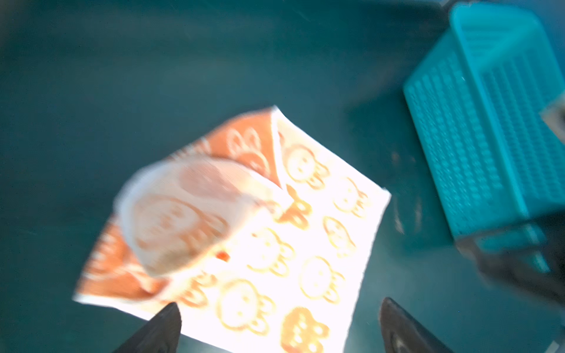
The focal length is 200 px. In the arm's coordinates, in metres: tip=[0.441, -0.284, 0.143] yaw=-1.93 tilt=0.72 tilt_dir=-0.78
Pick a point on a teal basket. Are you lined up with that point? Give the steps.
Teal basket: at (479, 90)
Where the gripper would land if it went straight down: (238, 256)
Gap right in the image ~ 0.263 m
Gap up in the image ~ 0.176 m
Image right, in the arm's axes = (cos(yaw), sin(yaw)) = (cos(-1.93), sin(-1.93)) = (-0.352, -0.936)
Image up, in the arm's axes = (-sin(yaw), cos(yaw)) = (0.936, -0.352)
Move = gap right * image right + gap up * image up = 0.263 * (-0.352, -0.936) + 0.176 * (0.936, -0.352) = (0.072, -0.308) m
Target = tip + move = (0.441, -0.284) + (0.072, -0.308) = (0.513, -0.592) m
Length of the move = sqrt(0.072**2 + (-0.308)**2) = 0.316 m
Lined up (within 0.02 m)? 0.316 >= 0.02, so no
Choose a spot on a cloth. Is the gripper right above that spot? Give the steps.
Cloth: at (273, 299)
Where the gripper would land if it went straight down: (238, 256)
Gap right in the image ~ 0.040 m
Gap up in the image ~ -0.046 m
Image right, in the arm's axes = (cos(yaw), sin(yaw)) = (cos(-1.93), sin(-1.93)) = (-0.352, -0.936)
Image up, in the arm's axes = (-sin(yaw), cos(yaw)) = (0.936, -0.352)
Move = gap right * image right + gap up * image up = 0.040 * (-0.352, -0.936) + (-0.046) * (0.936, -0.352) = (-0.057, -0.021) m
Target = tip + move = (0.441, -0.284) + (-0.057, -0.021) = (0.384, -0.305) m
Length of the move = sqrt((-0.057)**2 + (-0.021)**2) = 0.061 m
Lined up (within 0.02 m)? 0.061 >= 0.02, so no
